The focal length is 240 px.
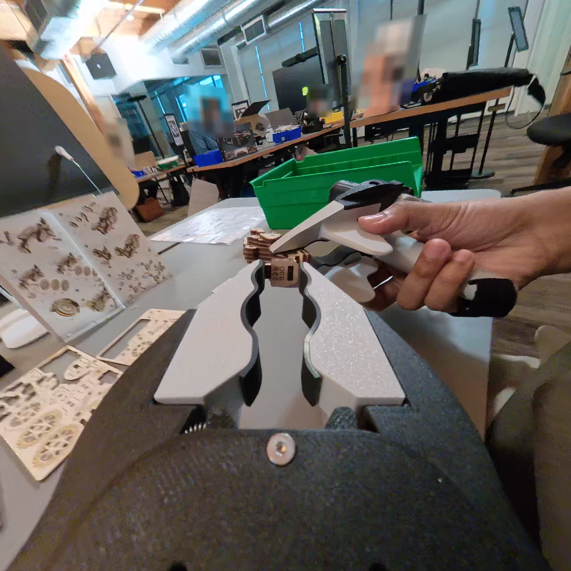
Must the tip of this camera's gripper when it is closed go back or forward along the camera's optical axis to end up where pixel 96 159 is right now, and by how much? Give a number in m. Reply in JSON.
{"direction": "forward", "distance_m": 0.240}

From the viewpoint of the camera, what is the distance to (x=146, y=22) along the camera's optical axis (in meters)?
4.972

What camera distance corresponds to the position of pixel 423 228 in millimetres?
176

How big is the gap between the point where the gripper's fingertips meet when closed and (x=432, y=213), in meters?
0.111

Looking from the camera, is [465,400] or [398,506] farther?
[465,400]

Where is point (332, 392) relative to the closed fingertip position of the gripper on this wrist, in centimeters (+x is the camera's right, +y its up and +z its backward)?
(1.3, -4.5, 8.4)

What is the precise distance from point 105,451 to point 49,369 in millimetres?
349

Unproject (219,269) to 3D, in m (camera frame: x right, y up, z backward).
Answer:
(-0.116, 0.028, -0.416)

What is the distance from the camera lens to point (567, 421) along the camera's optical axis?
0.421 feet

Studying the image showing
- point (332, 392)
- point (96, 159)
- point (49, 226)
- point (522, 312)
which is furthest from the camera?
point (522, 312)

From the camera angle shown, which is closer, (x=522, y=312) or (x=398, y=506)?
(x=398, y=506)

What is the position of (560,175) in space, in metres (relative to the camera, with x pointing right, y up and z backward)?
(2.161, 0.864, -1.883)

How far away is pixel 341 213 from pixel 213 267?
1.009ft

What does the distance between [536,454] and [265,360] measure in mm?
188

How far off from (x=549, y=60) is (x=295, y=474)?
6780 millimetres

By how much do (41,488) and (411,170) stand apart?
1.657ft

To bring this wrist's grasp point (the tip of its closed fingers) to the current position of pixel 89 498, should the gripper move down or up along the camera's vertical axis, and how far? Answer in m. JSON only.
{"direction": "down", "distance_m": 0.056}

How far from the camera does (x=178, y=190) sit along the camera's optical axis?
4367mm

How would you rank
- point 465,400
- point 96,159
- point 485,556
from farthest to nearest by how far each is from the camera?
point 96,159, point 465,400, point 485,556

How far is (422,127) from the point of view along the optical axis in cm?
136.7

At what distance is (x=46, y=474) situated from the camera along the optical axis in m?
0.185

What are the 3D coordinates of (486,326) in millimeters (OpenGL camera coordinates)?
(179, -37, -213)

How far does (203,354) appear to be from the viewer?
0.076 m

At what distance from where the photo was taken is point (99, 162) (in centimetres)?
39.5

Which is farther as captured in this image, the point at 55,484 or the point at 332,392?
the point at 55,484

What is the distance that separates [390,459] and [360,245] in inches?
4.98

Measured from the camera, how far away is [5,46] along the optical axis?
3.682 metres
